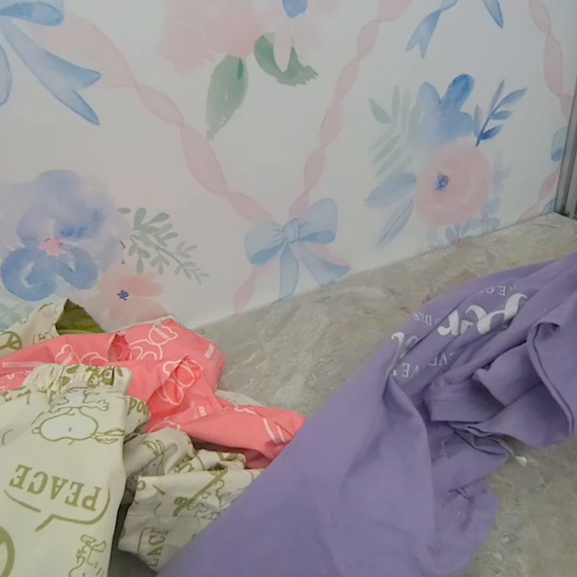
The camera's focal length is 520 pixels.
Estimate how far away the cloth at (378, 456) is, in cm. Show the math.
Actual size ≈ 15.0 cm
Edge pixels: (325, 404), (474, 550)
Size in the image = √((474 - 325)² + (550 - 404)²) = 209 px
Distance = focal length × actual size / size in the image = 520 × 15.0 / 209 = 37.3 cm
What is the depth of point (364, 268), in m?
0.79
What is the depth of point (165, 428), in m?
0.41
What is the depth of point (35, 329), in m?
0.55
